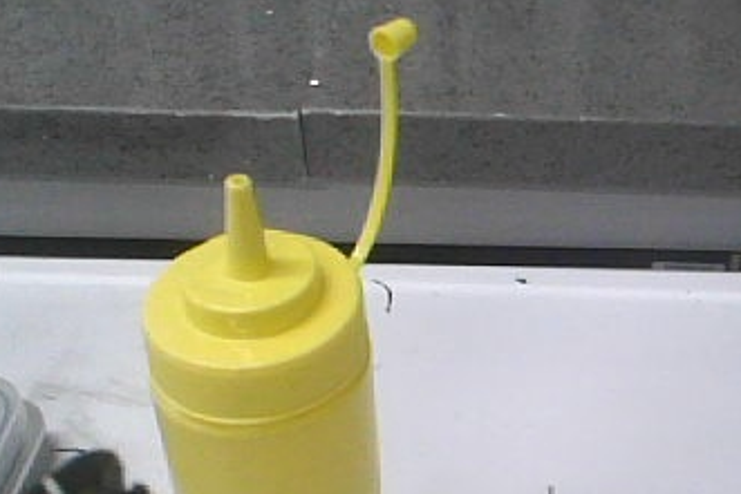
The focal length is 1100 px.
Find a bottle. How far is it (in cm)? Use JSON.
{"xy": [254, 323], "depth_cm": 28.8}
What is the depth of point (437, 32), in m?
0.593
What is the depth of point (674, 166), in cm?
53.1
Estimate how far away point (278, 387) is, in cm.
29.0
